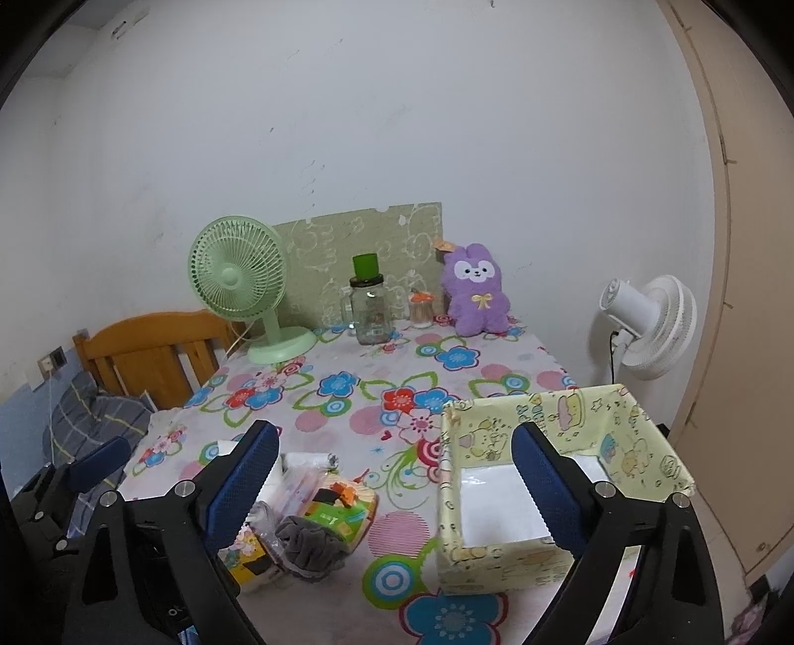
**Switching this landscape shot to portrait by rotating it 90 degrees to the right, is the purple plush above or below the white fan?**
above

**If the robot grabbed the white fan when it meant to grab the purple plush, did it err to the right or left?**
right

